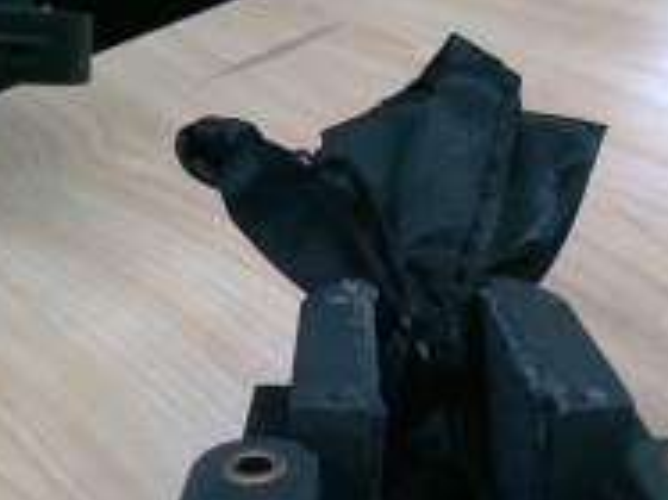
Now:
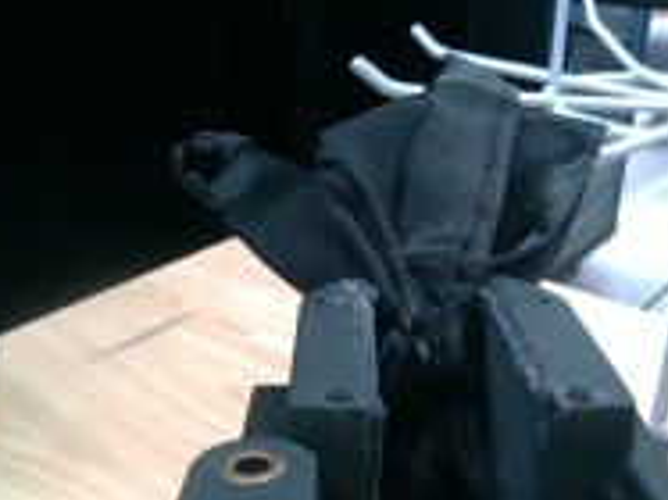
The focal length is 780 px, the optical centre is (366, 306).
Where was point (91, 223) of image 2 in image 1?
out of view
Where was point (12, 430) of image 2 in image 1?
[131, 151]
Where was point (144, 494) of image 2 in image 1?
hidden
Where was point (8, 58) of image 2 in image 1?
out of view
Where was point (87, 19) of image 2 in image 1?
out of view
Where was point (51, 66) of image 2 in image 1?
out of view
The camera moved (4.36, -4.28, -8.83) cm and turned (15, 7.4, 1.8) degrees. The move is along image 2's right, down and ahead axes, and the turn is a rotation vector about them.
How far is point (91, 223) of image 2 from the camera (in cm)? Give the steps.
Match in image 1: out of view, so can't triangulate
Estimated depth ≈ 125.3 cm
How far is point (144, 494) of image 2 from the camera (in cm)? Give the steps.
Match in image 1: hidden, so can't triangulate
Estimated depth ≈ 37.3 cm
